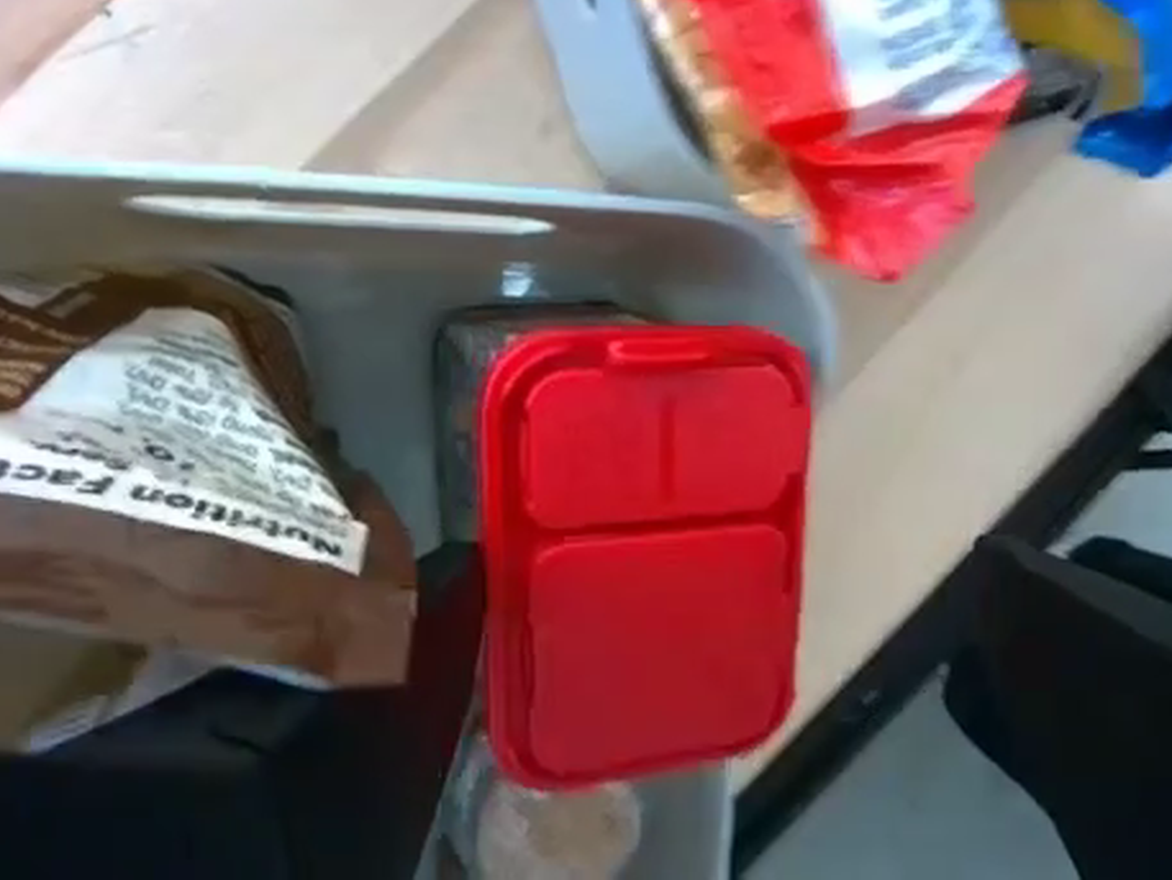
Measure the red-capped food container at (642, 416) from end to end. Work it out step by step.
True size ≈ 6.0 cm
Edges: (644, 327), (644, 773)
Size in the image = 773 − 327 = 446 px
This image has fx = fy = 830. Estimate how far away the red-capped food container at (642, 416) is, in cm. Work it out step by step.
Depth = focal length × true size / size in the image = 830 × 6.0 / 446 = 11.2 cm
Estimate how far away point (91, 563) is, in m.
0.07
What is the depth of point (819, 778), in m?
0.23
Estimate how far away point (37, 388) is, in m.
0.09
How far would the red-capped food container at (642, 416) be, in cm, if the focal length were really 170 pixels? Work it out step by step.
Depth = focal length × true size / size in the image = 170 × 6.0 / 446 = 2.3 cm
